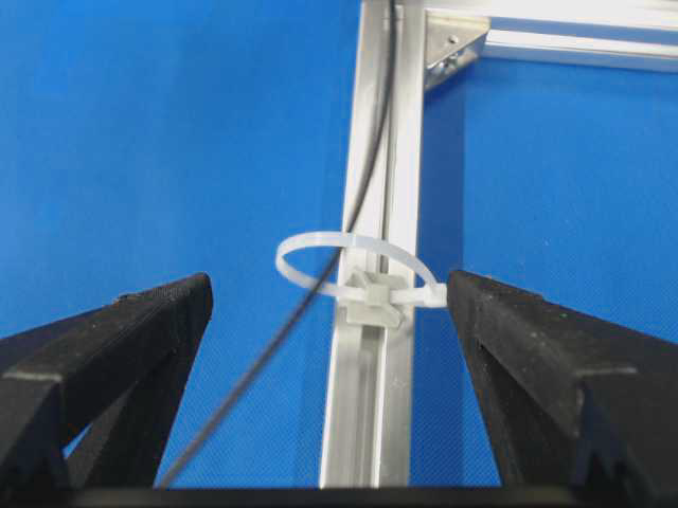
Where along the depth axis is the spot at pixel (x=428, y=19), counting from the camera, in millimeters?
I'd say 309 millimeters.
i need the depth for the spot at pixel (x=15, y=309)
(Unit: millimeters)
Maybe 276 millimeters.
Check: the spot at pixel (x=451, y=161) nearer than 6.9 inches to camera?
no
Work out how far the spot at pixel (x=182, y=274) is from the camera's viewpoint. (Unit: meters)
That's 0.284 meters.
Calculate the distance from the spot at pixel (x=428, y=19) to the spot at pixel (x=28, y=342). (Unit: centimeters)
Just about 25.9 centimeters.
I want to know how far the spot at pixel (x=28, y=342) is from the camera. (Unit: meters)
Around 0.097 meters.
